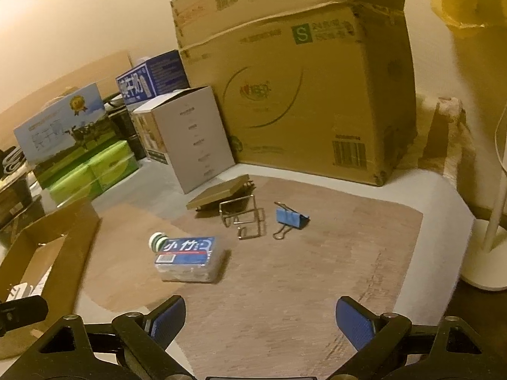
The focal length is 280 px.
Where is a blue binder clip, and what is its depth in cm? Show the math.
Pixel: (292, 219)
Edge pixels: (276, 220), (308, 222)
Apparent size = √((308 - 276)² + (222 - 220)²) = 32 px
True size ≈ 4.4 cm
Depth = focal length · true size / apparent size = 280 · 4.4 / 32 = 38.5 cm
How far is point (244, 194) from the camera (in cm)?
48.2
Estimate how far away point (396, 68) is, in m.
0.374
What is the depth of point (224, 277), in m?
0.342
